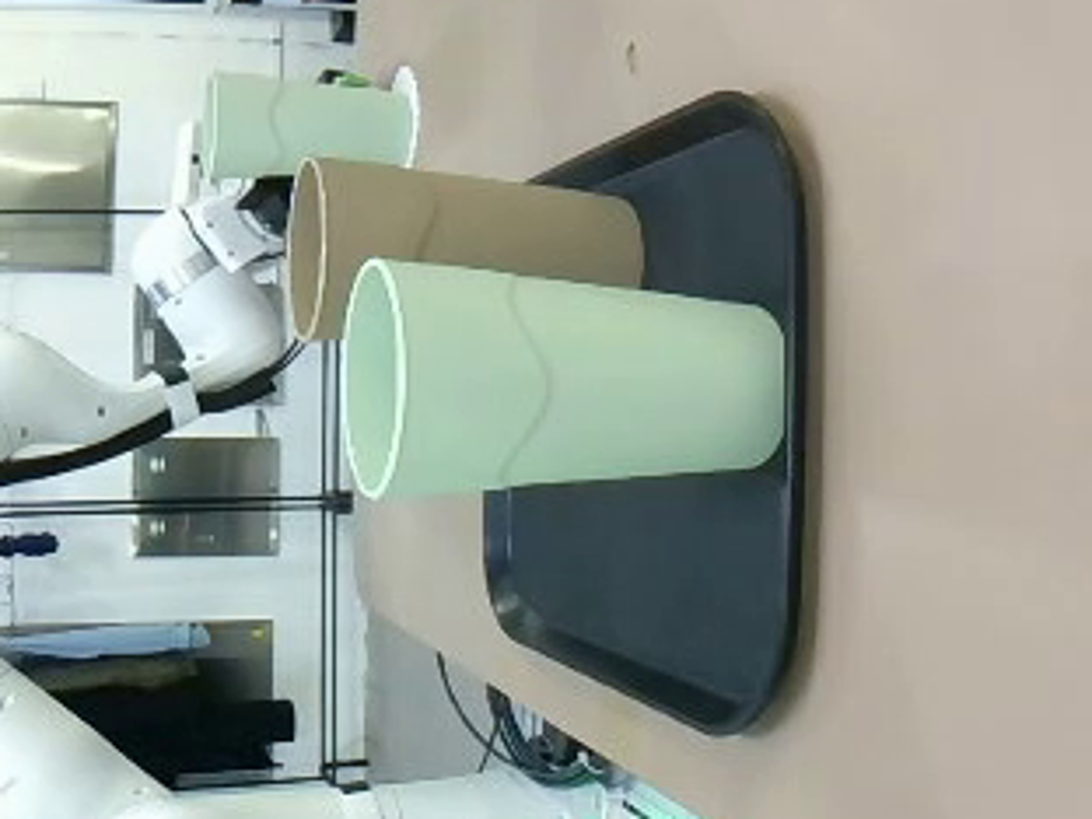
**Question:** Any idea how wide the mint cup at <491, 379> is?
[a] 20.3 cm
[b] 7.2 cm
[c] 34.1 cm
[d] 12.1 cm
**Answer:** b

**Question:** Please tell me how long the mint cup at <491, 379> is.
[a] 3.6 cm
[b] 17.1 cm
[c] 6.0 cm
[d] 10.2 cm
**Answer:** b

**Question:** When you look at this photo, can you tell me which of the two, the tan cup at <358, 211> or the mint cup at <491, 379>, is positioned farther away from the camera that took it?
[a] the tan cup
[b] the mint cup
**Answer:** a

